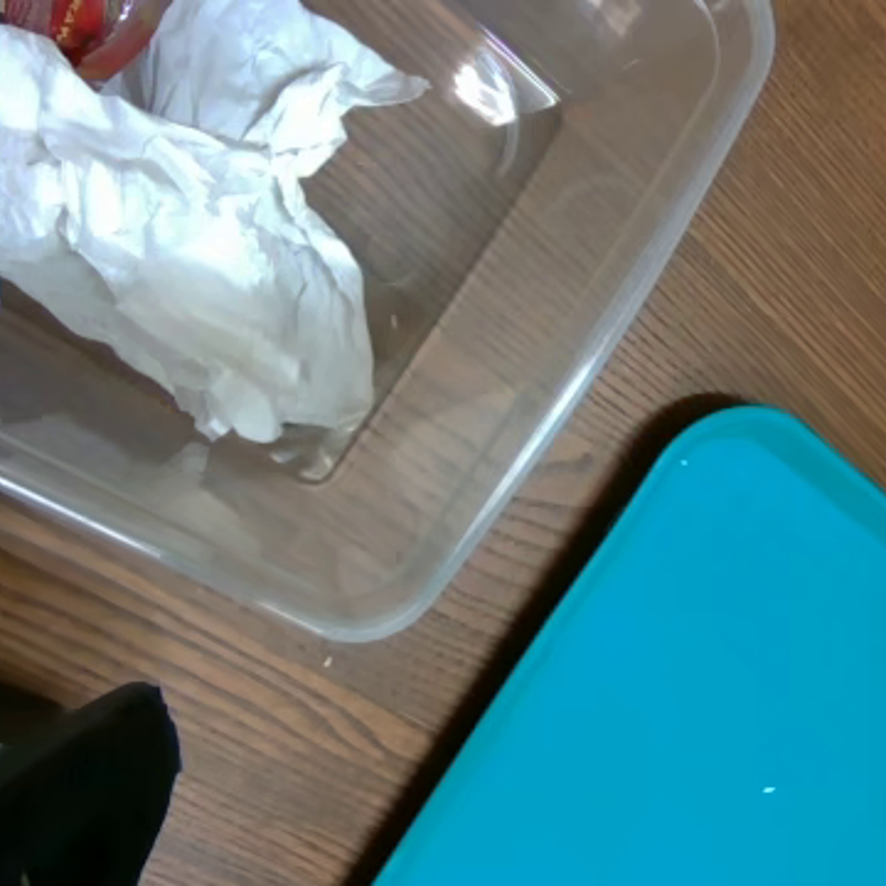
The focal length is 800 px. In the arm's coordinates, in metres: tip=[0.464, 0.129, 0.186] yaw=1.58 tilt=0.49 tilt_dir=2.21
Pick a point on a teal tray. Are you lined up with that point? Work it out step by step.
Teal tray: at (697, 749)
Spot straight below the gripper: (328, 453)
Offset right in the image: about 0.150 m
Offset up in the image: about -0.141 m
Image right, in the arm's axes = (cos(yaw), sin(yaw)) = (cos(1.58), sin(1.58)) = (-0.009, 1.000)
Image up, in the arm's axes = (-sin(yaw), cos(yaw)) = (-1.000, -0.009)
Move = offset right * image right + offset up * image up = 0.150 * (-0.009, 1.000) + (-0.141) * (-1.000, -0.009) = (0.140, 0.151) m
Goal = tip + move = (0.464, 0.129) + (0.140, 0.151) = (0.604, 0.280) m
Length of the move = sqrt(0.140^2 + 0.151^2) = 0.206 m
Lined up (within 0.02 m)? 0.206 >= 0.02, so no
